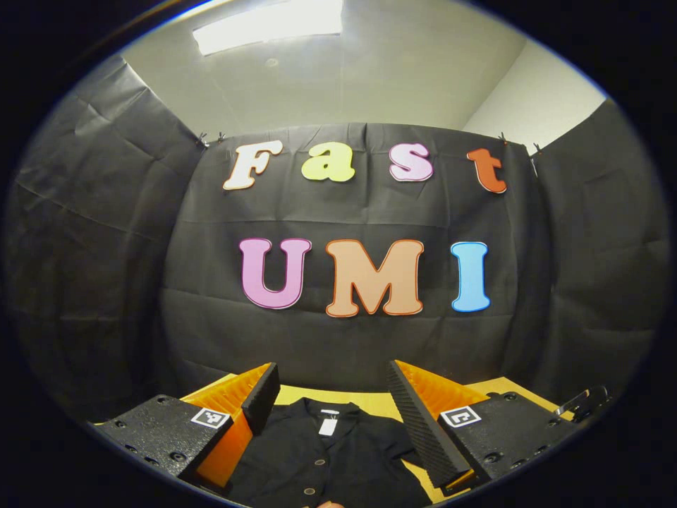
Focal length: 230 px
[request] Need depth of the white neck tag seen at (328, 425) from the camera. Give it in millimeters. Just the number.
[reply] 391
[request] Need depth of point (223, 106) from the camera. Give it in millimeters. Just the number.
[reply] 1701
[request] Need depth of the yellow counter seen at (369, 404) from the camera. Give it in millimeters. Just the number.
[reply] 550
